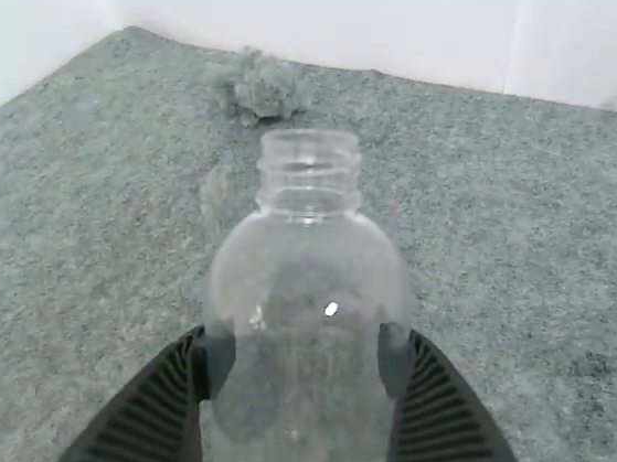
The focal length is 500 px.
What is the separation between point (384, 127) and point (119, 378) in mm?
195

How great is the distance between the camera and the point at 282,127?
0.308 m

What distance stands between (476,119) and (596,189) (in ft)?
0.243

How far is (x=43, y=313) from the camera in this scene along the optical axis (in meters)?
0.247

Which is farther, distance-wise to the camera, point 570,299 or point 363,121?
point 363,121

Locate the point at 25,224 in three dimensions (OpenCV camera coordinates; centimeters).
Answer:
(-16.6, -0.4, 29.0)

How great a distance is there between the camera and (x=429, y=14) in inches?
12.04

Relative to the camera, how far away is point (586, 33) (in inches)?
10.65

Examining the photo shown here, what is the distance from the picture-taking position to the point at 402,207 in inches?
10.05

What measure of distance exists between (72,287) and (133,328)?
0.047 meters

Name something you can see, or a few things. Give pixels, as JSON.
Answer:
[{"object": "uncapped clear bottle", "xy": [310, 257]}]

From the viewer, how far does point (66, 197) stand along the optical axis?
0.299 meters

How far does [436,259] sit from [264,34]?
9.40 inches

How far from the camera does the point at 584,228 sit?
0.758 ft

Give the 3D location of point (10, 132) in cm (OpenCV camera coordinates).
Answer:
(-21.2, -7.0, 35.3)

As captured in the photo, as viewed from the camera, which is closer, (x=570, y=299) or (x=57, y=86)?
(x=570, y=299)

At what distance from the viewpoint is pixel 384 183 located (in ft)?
0.877

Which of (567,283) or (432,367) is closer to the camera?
(432,367)
